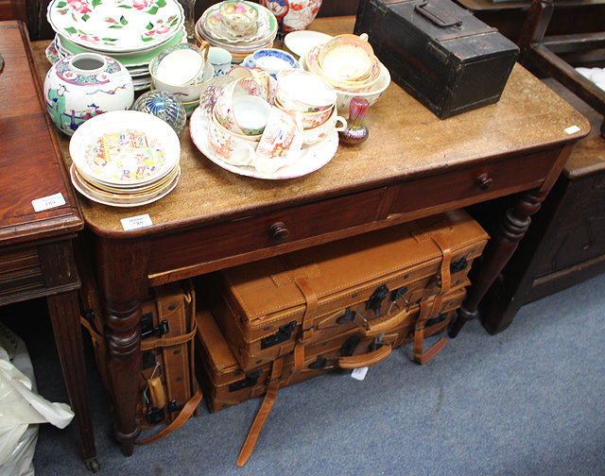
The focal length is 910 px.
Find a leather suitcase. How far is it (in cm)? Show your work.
Position in the image: (339, 286)
Edge pixels: (220, 326), (487, 235)
Size in pixels = sqrt((487 - 220)^2 + (326 - 235)^2) = 282 px
Actual size ≈ 62.4 cm
Depth = focal length * actual size / size in pixels = 910 * 62.4 / 282 = 201.4 cm
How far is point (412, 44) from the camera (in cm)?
185.5
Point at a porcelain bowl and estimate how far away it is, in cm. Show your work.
Position in the image: (182, 89)
Edge pixels: (153, 84), (211, 78)
Size in pixels = sqrt((211 - 153)^2 + (84 - 78)^2) = 58 px
Actual size ≈ 10.8 cm
Depth = focal length * actual size / size in pixels = 910 * 10.8 / 58 = 169.4 cm
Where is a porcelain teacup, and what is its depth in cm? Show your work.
Position in the image: (278, 143)
Edge pixels: (267, 173), (287, 114)
Size in pixels = sqrt((287 - 267)^2 + (173 - 114)^2) = 62 px
Actual size ≈ 11.0 cm
Depth = focal length * actual size / size in pixels = 910 * 11.0 / 62 = 161.5 cm
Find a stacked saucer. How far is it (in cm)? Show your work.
Position in the image: (125, 159)
Edge pixels: (72, 159), (179, 158)
Size in pixels = sqrt((179 - 72)^2 + (159 - 158)^2) = 107 px
Actual size ≈ 18.3 cm
Depth = focal length * actual size / size in pixels = 910 * 18.3 / 107 = 155.6 cm
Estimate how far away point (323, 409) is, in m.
2.229
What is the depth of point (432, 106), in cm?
185.9
